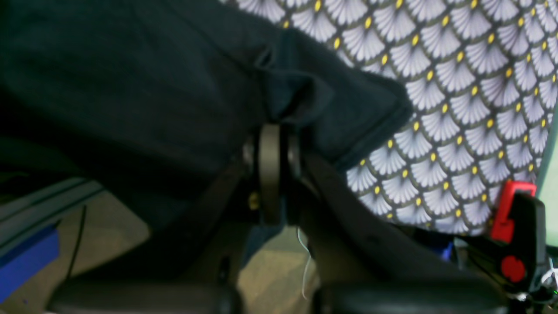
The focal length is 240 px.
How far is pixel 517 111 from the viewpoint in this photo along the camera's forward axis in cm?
20.2

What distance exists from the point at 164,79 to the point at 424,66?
7.62 inches

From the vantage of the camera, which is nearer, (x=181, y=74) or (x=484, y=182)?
(x=181, y=74)

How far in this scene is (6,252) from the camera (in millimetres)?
249

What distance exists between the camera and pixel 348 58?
7.06 inches

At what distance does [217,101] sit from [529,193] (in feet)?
0.943

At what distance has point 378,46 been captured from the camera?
0.589 feet

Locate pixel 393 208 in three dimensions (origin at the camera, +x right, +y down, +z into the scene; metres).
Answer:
(0.101, 0.045, 0.211)

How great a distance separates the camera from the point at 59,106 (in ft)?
0.492

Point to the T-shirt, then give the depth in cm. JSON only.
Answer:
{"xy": [152, 87], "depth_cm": 16.0}

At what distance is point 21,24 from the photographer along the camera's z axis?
143 mm

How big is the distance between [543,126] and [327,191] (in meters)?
0.260

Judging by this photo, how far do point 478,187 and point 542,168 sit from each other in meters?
0.066

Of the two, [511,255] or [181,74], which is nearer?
[181,74]

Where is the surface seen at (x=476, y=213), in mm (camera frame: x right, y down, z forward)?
(184, 52, 222)

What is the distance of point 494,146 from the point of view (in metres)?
0.208

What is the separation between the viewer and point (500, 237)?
0.227m
